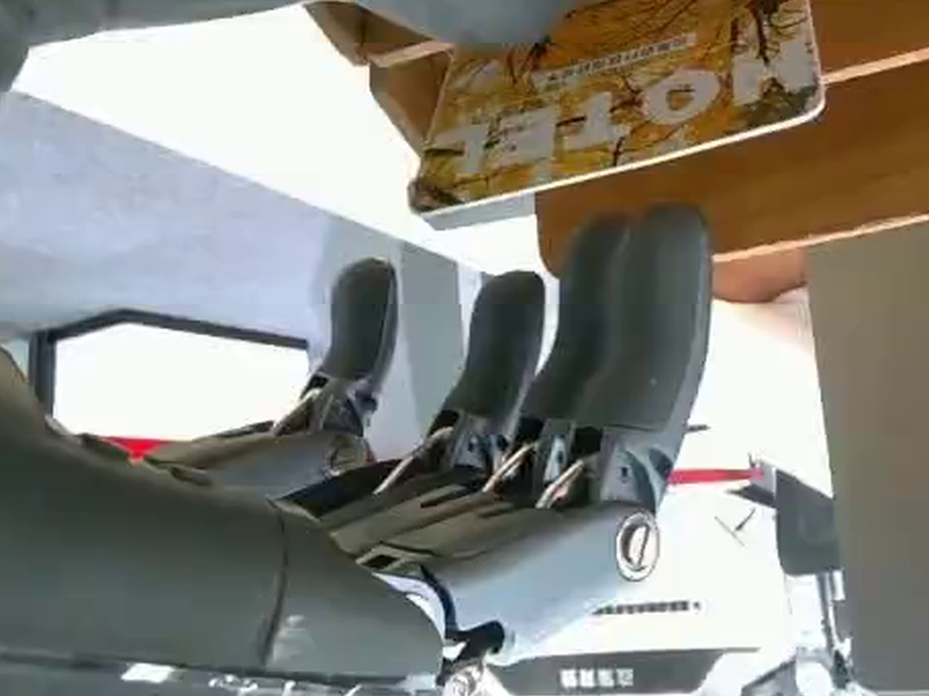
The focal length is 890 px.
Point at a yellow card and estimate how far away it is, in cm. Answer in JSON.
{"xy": [621, 78], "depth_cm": 12.0}
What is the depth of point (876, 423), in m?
0.301
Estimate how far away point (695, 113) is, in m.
0.108
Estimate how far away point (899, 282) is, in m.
0.322
